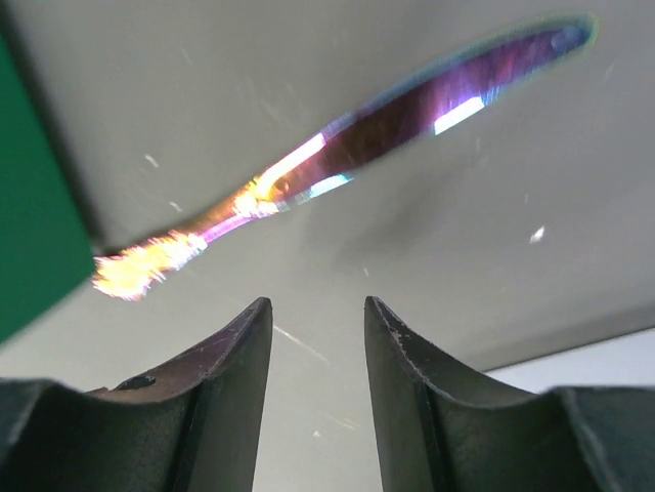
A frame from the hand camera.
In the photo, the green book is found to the left of the gripper.
